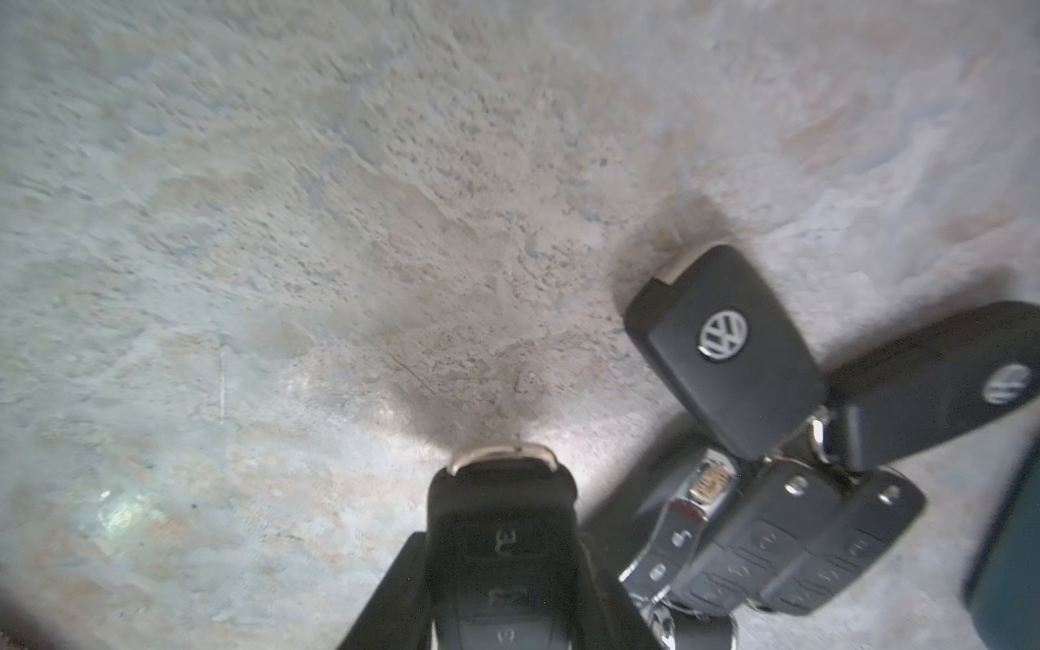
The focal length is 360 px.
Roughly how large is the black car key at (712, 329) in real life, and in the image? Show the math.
Real size ≈ 5.9 cm
Endpoints: (664, 268), (794, 433)
Size in the image = √((794 − 664)² + (433 − 268)²) = 210 px
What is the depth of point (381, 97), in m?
0.081
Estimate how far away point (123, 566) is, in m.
0.118
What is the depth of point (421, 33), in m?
0.077
